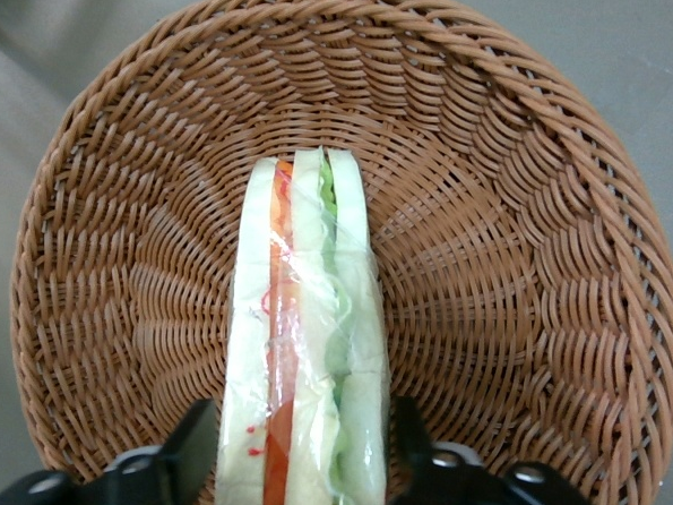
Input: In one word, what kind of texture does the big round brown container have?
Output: Woven
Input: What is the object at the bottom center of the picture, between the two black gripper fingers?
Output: It is a sandwich in clear plastic wrapping.
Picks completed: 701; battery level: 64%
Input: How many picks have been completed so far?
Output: 701 picks
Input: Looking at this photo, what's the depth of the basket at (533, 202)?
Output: 7.3 inches
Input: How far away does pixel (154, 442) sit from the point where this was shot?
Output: 9.7 inches
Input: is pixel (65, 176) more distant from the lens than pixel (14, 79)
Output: no
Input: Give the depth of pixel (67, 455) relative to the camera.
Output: 8.7 inches
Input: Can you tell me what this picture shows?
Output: A robot gripper's black fingers are on either side of a plastic-wrapped sandwich over a round brown wicker basket on a grey surface.
